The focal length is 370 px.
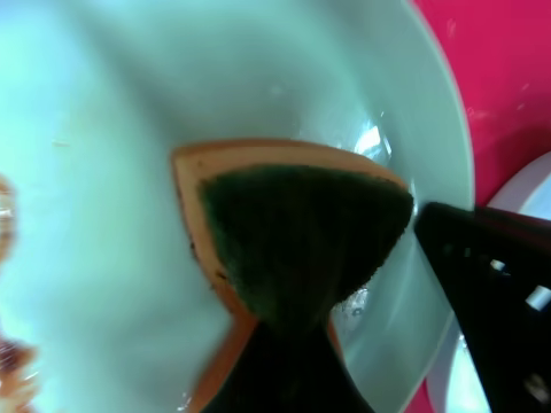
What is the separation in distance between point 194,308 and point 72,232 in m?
0.040

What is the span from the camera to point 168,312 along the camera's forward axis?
4.24 inches

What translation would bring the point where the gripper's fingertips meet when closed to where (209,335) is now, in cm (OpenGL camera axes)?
(-2.3, -0.6, -2.1)

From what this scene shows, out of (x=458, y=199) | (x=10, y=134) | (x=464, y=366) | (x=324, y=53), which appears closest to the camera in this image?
(x=10, y=134)

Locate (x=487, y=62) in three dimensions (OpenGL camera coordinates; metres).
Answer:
(0.083, 0.056, -0.141)

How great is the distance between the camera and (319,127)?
11.6cm

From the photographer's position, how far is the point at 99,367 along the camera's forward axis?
10.2 centimetres

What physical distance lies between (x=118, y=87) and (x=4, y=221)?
1.52 inches

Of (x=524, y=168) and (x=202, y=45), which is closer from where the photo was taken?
(x=202, y=45)

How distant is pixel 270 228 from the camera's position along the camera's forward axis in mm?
89

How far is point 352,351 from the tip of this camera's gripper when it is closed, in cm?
5.5

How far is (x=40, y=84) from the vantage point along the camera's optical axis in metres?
0.079

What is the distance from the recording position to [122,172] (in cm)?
9.2

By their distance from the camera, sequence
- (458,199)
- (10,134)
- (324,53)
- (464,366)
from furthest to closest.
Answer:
(464,366) → (458,199) → (324,53) → (10,134)

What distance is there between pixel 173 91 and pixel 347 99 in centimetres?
5.3

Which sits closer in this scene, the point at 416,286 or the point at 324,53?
the point at 324,53

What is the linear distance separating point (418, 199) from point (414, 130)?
25 millimetres

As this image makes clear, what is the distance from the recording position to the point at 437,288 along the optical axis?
140mm

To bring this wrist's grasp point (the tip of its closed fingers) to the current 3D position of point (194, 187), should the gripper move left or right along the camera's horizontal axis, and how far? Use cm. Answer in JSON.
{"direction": "left", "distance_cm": 2.4}

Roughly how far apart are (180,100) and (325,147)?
0.045 meters

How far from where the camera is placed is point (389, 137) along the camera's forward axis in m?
0.125

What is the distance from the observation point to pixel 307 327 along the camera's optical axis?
86mm

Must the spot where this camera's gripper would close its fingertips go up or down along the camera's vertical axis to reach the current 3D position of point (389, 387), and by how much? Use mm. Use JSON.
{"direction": "down", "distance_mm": 33}

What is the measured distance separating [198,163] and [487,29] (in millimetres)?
121

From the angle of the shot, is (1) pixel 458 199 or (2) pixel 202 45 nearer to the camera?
(2) pixel 202 45

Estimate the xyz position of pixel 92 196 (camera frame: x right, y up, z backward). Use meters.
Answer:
(-0.043, 0.002, -0.090)

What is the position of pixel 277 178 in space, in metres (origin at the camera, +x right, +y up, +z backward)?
(0.001, 0.007, -0.091)
